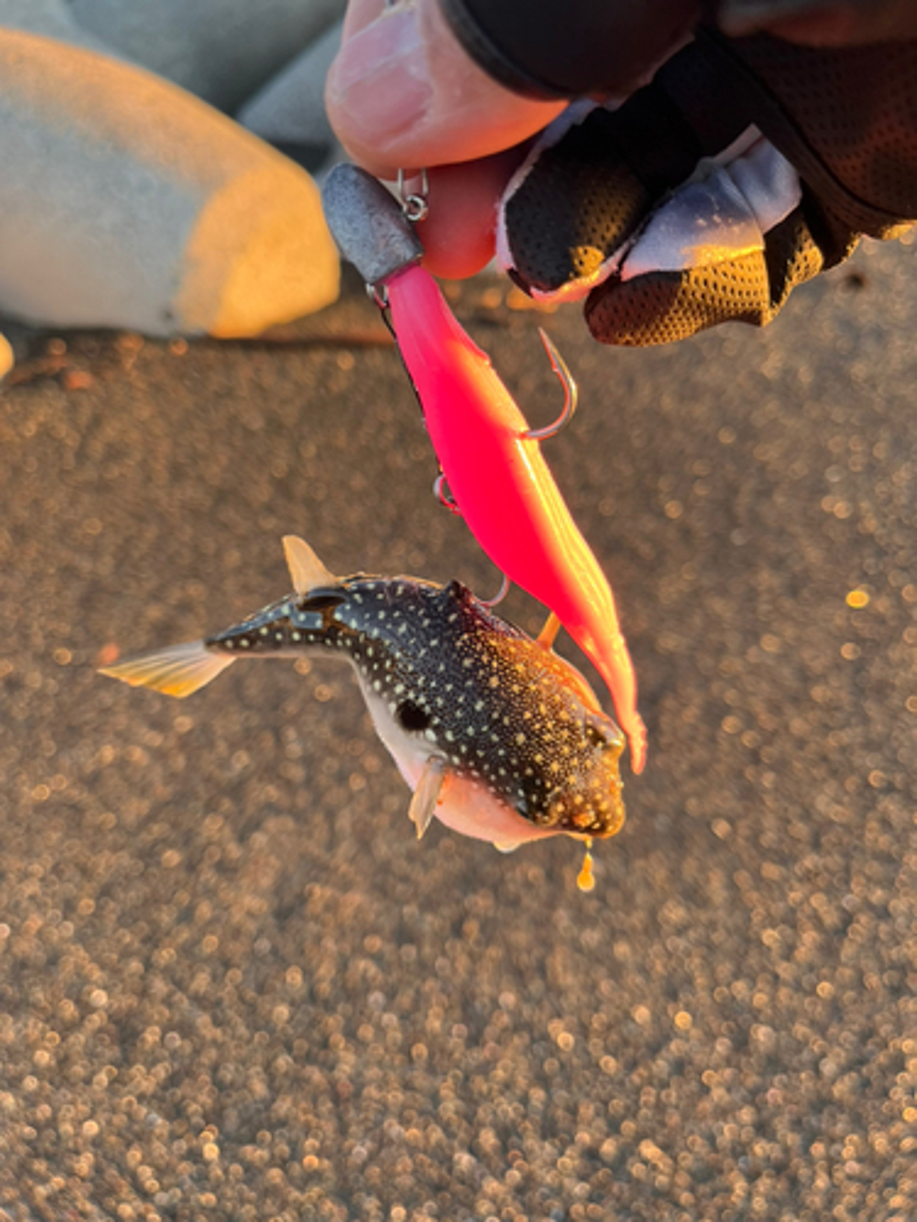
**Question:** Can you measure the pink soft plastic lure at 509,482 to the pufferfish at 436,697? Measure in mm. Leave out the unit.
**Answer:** 33

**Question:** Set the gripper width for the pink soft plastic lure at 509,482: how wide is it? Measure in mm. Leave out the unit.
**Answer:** 14

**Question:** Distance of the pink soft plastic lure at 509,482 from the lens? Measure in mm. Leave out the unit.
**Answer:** 194

